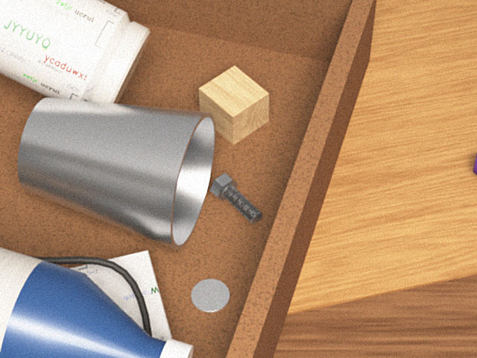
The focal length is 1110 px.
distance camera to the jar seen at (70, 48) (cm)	70.9
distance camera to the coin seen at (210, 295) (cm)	69.7
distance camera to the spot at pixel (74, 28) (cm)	71.0
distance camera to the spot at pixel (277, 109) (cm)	79.8
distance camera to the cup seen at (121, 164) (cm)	66.8
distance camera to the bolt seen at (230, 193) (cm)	73.6
